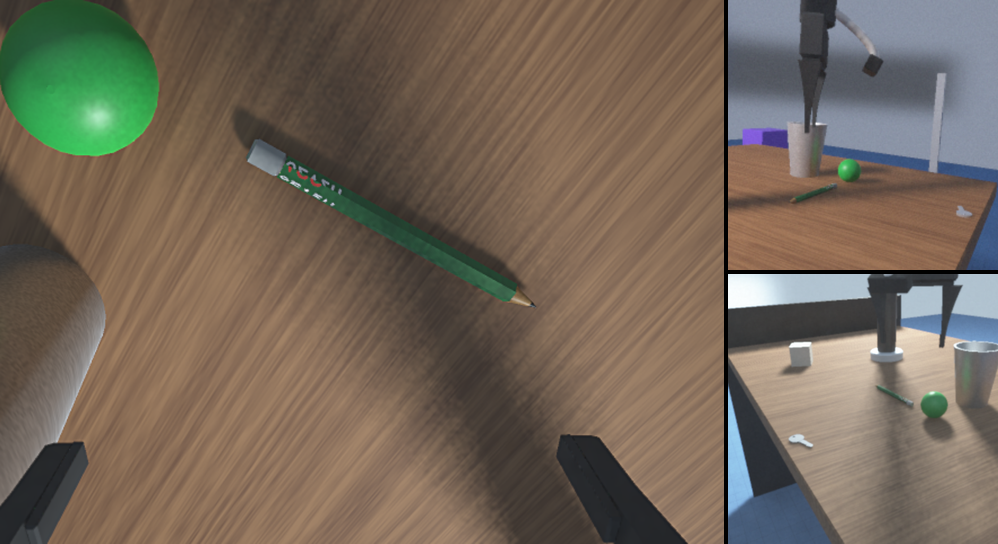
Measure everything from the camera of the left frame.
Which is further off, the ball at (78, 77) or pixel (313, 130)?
pixel (313, 130)
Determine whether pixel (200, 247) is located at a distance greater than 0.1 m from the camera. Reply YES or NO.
YES
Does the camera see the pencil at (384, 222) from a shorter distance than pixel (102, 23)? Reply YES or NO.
NO
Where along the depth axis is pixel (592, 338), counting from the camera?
0.232 m
